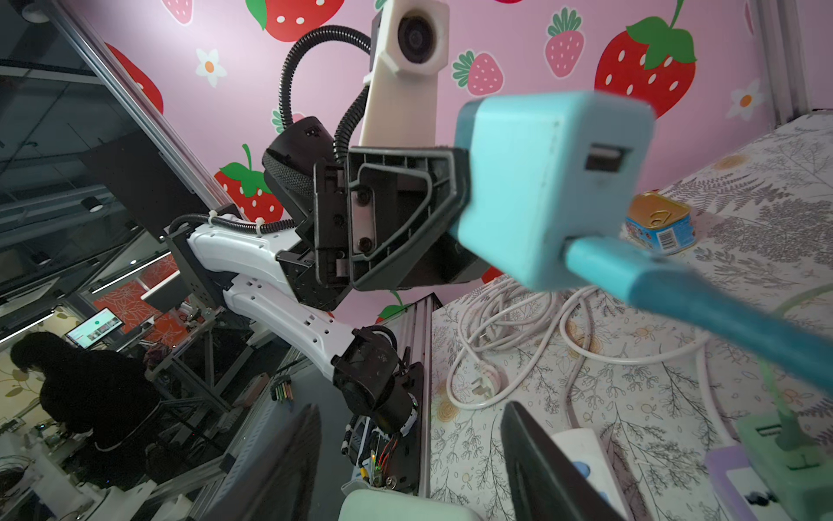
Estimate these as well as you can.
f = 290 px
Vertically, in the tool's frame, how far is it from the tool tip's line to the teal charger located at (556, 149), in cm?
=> 7.9 up
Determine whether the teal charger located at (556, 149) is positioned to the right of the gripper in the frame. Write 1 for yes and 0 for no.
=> 1
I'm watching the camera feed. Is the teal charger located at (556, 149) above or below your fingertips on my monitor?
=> above
